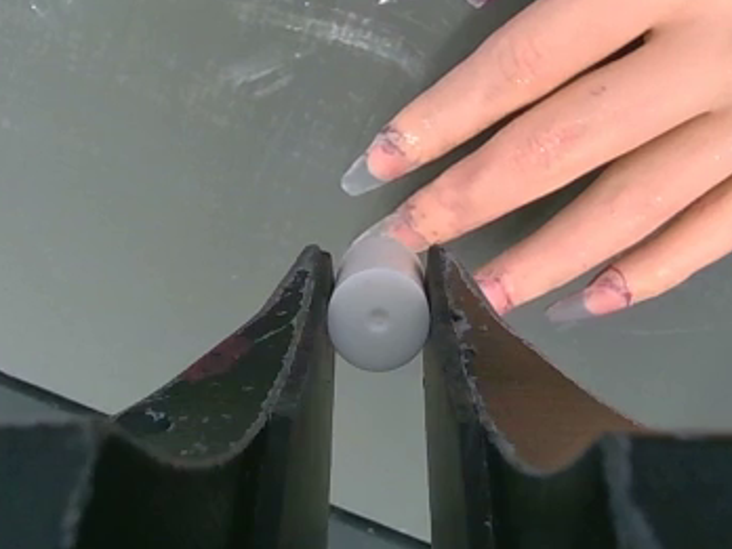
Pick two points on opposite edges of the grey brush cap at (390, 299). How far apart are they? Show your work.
True span ≈ 1.4 cm
Edges: (331, 299), (425, 299)
Apparent span = 425 - 331 = 94 px
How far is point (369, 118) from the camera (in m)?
0.202
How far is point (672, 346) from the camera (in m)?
0.208
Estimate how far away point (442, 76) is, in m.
0.182
